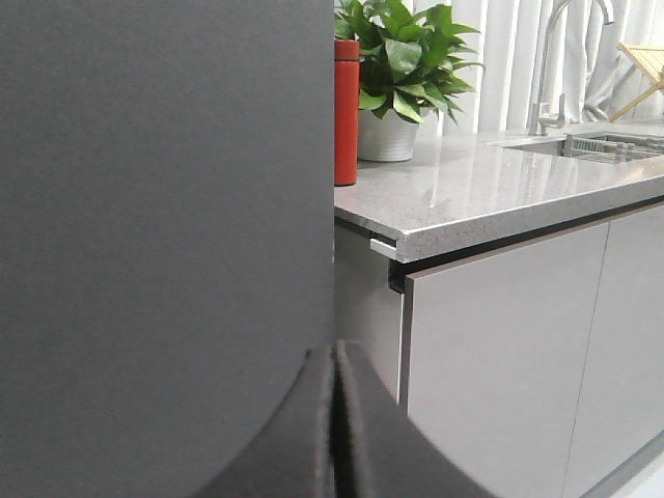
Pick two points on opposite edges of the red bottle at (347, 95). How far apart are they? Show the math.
True size ≈ 23.5 cm
Endpoints: (347, 39), (347, 185)
Size in the image = 185 − 39 = 146 px
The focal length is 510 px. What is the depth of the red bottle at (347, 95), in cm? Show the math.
Depth = focal length × true size ÷ size in the image = 510 × 23.5 ÷ 146 = 82.1 cm
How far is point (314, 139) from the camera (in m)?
0.454
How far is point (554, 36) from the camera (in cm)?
163.1
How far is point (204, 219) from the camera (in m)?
0.409
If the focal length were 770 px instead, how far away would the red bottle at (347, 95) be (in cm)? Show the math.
Depth = focal length × true size ÷ size in the image = 770 × 23.5 ÷ 146 = 123.9 cm
